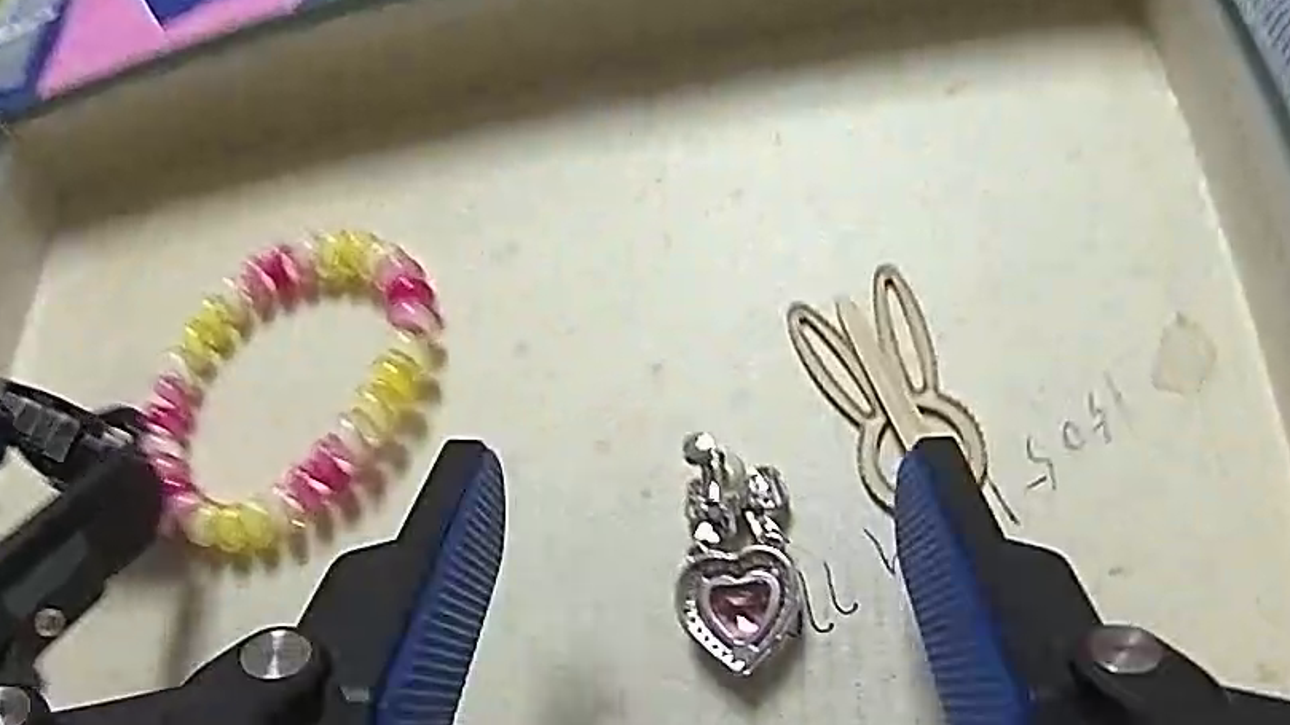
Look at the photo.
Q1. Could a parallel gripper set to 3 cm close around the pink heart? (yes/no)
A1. Yes.

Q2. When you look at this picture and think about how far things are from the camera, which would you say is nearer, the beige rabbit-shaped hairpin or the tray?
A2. The beige rabbit-shaped hairpin.

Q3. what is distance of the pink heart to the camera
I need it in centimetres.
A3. 13.7 cm.

